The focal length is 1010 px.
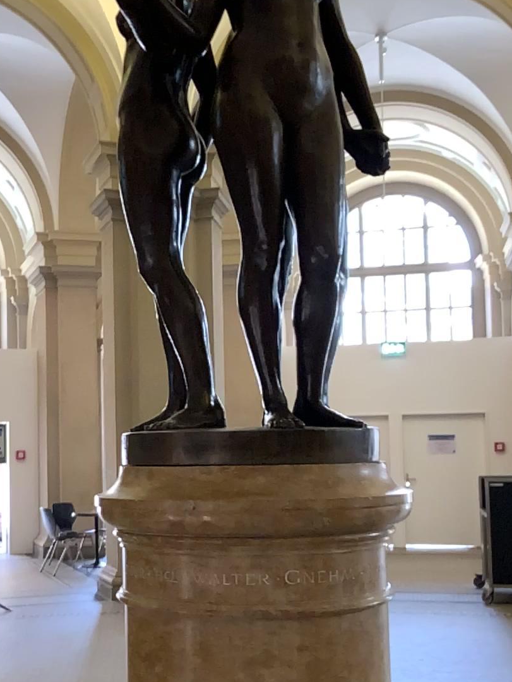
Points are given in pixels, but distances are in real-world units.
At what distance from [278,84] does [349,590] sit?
79 cm

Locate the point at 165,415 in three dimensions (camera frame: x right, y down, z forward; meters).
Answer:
(-0.15, 0.12, 1.67)

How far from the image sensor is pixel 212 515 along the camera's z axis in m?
1.49

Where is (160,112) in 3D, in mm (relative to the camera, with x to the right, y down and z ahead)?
(-160, -381, 1703)

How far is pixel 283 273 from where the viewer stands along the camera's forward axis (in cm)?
161

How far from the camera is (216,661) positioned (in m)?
1.50

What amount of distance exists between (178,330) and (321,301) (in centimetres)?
25

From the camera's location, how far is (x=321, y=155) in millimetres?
1670

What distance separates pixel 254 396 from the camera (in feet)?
5.38

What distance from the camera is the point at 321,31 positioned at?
1704 mm

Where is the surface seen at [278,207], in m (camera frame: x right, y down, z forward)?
(0.03, -0.21, 1.60)

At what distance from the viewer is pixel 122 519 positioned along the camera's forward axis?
160cm

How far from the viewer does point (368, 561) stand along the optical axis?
1610mm

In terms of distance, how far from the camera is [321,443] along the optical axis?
157 cm
